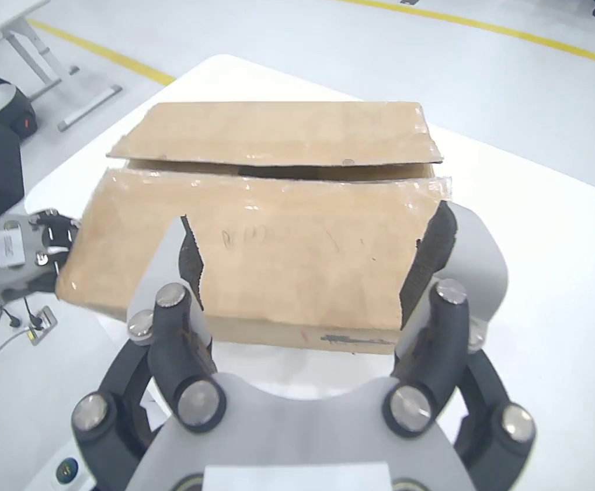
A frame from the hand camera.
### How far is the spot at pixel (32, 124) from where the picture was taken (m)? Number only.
1.68

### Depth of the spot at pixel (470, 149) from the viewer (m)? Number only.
0.44

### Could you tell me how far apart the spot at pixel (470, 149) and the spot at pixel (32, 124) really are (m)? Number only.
2.42

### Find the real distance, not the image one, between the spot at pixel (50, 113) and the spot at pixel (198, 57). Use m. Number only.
1.06

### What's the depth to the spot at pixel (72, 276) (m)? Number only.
0.23

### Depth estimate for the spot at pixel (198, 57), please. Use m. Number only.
1.83

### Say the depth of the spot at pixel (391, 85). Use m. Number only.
1.43

